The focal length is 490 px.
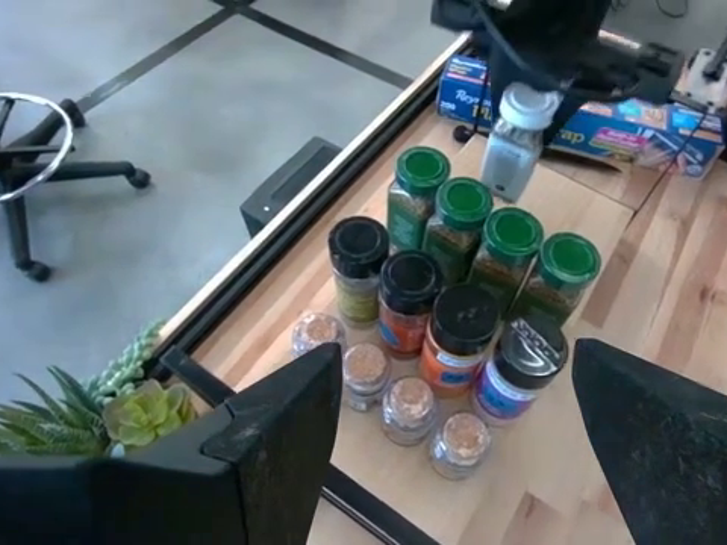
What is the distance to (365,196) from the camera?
22.56 inches

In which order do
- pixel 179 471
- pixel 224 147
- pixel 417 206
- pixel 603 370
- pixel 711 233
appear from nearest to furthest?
1. pixel 179 471
2. pixel 603 370
3. pixel 417 206
4. pixel 711 233
5. pixel 224 147

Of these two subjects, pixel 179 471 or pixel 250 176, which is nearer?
pixel 179 471

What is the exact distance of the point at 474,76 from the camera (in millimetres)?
597

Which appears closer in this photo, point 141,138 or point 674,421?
point 674,421

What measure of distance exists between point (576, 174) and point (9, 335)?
145.3cm

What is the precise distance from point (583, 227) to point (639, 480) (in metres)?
0.460

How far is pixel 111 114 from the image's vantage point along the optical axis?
1829 mm

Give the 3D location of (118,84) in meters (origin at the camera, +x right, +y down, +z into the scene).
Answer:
(-0.908, -0.705, 1.917)

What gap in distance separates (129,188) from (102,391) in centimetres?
141.0

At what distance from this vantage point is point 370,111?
6.040 ft

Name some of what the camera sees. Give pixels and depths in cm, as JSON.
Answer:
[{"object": "shelf", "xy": [565, 206], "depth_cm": 50.5}]

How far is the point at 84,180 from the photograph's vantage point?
5.425 feet

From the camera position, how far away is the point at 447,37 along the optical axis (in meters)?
2.089

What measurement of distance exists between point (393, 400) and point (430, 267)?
0.317 ft

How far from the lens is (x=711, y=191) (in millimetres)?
568

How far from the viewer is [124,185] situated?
5.398ft

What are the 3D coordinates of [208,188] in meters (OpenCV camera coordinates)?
(-0.496, -0.271, 1.636)
